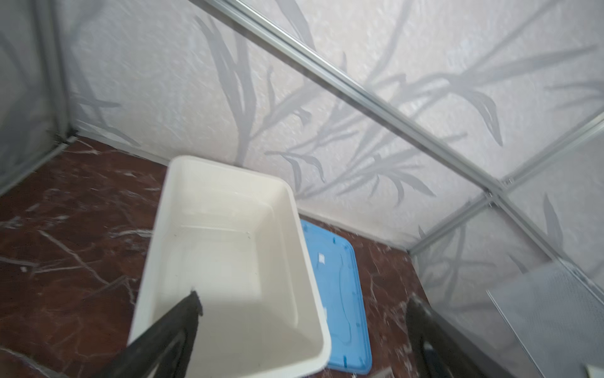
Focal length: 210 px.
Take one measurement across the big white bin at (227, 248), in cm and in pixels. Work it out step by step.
Actual size ≈ 24.1 cm
Edges: (147, 257), (319, 296)
Size in the image = √((319 - 147)² + (296 - 257)²) = 176 px
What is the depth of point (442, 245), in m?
0.848
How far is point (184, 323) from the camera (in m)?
0.085
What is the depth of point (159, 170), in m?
0.538
